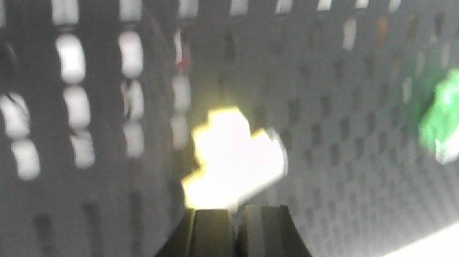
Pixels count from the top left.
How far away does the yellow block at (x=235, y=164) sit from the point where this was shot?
about 16.0cm
